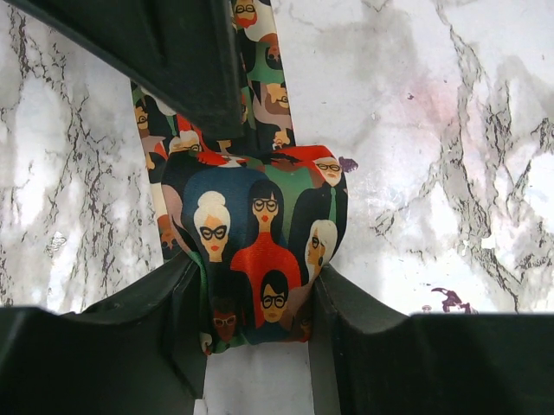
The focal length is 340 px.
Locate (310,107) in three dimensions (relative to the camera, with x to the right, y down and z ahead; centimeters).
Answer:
(1.6, -5.2, 17.0)

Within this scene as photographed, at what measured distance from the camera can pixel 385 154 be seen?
167 millimetres

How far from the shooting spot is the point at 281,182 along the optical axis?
0.102 m

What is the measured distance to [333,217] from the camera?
10.4 centimetres

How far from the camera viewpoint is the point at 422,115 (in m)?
0.171

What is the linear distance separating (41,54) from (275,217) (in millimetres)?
163

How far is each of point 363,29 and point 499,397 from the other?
0.622ft

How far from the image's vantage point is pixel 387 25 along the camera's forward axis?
0.590 feet

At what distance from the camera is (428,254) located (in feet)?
0.520

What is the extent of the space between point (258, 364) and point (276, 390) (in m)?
0.013

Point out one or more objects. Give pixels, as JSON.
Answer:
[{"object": "tie", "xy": [260, 233]}]

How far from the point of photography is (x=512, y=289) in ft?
0.514

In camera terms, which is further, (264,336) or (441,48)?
(441,48)

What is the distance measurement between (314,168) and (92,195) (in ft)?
0.369

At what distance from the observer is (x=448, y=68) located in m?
0.176

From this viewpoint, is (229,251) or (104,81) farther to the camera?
(104,81)

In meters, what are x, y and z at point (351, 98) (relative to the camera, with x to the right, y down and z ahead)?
(0.037, -0.057, 0.172)

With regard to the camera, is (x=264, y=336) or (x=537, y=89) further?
(x=537, y=89)
